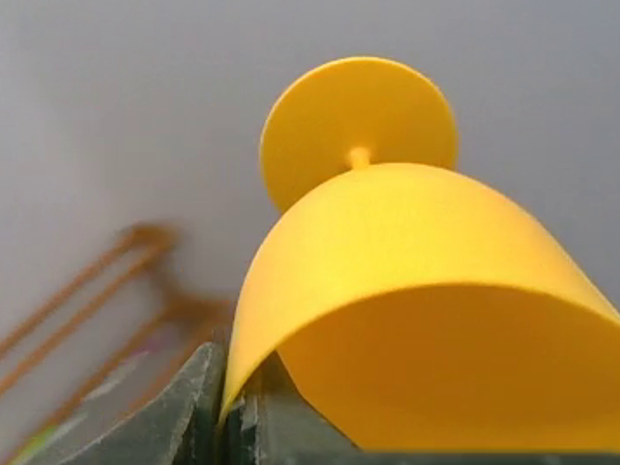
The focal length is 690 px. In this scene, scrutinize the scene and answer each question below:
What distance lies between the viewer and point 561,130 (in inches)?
25.30

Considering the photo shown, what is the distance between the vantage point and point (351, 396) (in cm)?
17.9

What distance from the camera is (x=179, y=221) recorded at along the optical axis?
0.980 m

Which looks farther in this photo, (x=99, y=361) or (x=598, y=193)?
(x=99, y=361)

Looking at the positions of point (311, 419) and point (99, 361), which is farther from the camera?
point (99, 361)

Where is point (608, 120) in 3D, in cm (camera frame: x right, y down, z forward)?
(25.9, -9.7, 61.7)

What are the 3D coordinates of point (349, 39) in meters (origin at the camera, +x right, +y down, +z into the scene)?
(0.038, -0.190, 0.692)

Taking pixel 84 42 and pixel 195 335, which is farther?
pixel 195 335

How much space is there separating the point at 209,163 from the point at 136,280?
0.264 metres

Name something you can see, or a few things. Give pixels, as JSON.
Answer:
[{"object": "glass wall", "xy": [440, 306]}]

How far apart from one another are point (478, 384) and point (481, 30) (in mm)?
514

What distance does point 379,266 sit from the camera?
0.126 m

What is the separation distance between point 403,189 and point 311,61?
1.947ft

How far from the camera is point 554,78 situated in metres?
0.619

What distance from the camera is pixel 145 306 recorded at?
1.051m

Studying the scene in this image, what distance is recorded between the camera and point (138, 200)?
0.998m

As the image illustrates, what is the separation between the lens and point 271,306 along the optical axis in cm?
13.1

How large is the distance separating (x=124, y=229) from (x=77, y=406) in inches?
10.72
